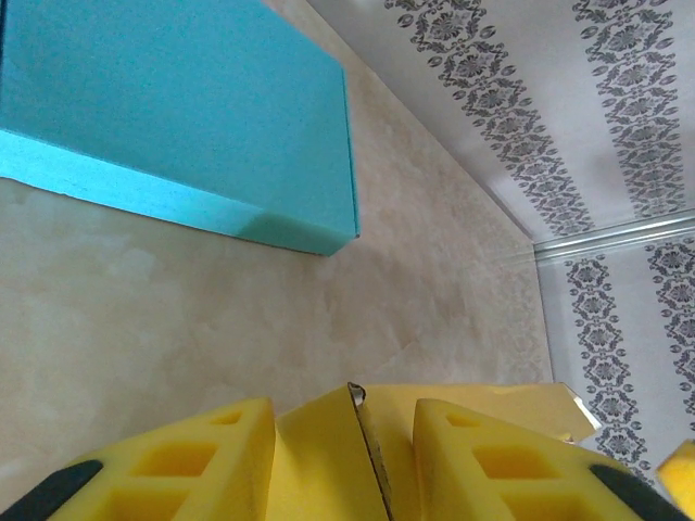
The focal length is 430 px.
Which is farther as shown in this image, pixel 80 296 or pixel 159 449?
pixel 80 296

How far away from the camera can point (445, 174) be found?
0.512 meters

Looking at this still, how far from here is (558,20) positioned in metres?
0.393

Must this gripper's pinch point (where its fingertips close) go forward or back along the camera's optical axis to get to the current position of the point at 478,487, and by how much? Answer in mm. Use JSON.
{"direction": "back", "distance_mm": 35}

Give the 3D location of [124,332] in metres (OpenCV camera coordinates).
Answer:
(-0.090, 0.028, 0.176)

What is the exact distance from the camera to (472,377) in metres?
0.450

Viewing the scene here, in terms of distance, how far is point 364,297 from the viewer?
320 millimetres

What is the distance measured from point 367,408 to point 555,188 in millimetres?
675

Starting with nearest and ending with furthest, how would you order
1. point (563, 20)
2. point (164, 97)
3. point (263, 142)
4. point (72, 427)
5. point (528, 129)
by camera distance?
1. point (72, 427)
2. point (164, 97)
3. point (263, 142)
4. point (563, 20)
5. point (528, 129)

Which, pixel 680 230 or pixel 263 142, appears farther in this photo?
pixel 680 230

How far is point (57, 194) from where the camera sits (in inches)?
6.54

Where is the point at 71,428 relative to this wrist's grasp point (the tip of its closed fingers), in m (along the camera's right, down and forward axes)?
(-0.099, 0.026, 0.060)

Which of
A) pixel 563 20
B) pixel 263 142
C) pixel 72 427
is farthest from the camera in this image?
pixel 563 20

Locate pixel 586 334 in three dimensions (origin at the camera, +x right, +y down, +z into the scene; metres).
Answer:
(0.452, 0.130, 0.776)

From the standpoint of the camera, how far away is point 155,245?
0.641 ft

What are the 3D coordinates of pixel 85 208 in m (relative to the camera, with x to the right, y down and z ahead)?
(-0.104, -0.023, 0.174)

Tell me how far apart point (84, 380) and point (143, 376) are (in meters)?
0.024

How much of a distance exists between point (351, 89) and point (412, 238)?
0.145 m

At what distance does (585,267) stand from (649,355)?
0.611 feet

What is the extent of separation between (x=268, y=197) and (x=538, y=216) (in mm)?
655

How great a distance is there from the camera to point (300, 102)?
25.5cm

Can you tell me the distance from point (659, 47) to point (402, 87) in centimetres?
25.5

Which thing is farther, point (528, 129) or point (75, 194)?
point (528, 129)

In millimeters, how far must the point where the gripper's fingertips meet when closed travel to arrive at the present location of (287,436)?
15

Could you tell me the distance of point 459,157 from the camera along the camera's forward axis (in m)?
0.579

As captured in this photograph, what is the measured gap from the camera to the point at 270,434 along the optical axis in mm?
91

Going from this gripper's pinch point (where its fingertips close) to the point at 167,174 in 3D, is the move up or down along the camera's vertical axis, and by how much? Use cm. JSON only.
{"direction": "up", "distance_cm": 7.1}
